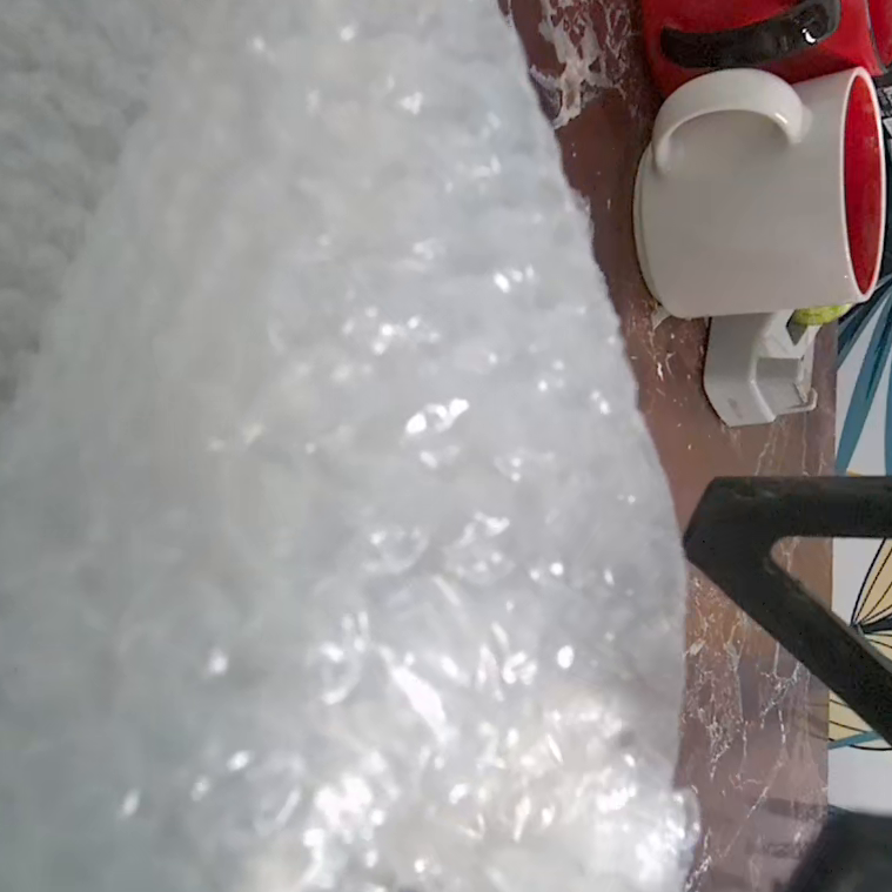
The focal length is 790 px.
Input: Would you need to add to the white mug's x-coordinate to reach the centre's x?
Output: no
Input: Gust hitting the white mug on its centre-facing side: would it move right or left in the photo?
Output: right
